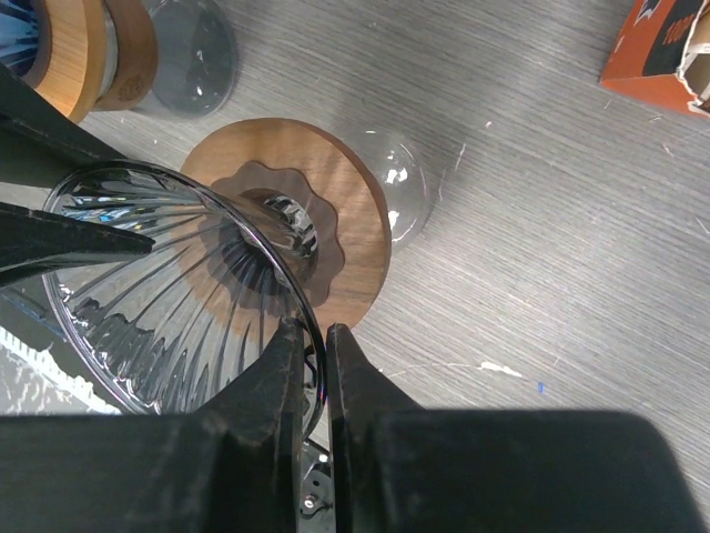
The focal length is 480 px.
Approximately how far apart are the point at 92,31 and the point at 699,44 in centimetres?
22.6

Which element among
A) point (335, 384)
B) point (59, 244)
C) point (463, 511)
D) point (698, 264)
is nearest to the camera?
point (463, 511)

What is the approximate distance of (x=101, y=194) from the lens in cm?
14.9

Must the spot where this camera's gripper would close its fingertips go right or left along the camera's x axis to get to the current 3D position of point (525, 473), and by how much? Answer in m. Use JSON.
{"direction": "right", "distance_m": 0.023}

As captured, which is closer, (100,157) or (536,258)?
(100,157)

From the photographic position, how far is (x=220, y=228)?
0.177 m

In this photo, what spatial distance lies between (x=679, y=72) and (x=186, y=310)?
0.600ft

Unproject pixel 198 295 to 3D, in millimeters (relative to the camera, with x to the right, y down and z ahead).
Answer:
(-61, 11, 182)

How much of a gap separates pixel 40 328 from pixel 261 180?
42.4 cm

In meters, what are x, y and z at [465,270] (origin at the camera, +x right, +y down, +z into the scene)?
(0.073, 0.003, 0.328)

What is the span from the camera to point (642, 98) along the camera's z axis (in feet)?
0.815

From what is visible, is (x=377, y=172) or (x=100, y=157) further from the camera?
(x=377, y=172)

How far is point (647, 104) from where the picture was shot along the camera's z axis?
0.882 ft

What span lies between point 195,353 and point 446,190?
0.651ft

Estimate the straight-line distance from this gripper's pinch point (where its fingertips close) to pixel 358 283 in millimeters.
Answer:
46

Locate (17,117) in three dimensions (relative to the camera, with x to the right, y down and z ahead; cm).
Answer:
(-8.0, -3.5, 10.8)

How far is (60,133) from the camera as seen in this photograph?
12.1 cm

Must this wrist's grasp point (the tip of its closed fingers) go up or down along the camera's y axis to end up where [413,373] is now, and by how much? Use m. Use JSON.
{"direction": "down", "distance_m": 0.061}

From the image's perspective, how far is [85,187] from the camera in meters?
0.144

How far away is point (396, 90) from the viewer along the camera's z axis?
1.002 ft

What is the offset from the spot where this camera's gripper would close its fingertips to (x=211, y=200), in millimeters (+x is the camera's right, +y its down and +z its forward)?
(-36, -42, 8)

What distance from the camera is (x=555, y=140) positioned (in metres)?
0.287

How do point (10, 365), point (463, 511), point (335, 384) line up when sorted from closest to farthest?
point (463, 511), point (335, 384), point (10, 365)

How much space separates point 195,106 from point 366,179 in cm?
22.1

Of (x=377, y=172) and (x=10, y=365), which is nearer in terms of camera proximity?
(x=377, y=172)

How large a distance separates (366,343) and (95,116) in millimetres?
288

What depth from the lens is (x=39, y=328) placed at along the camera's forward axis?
0.480 meters
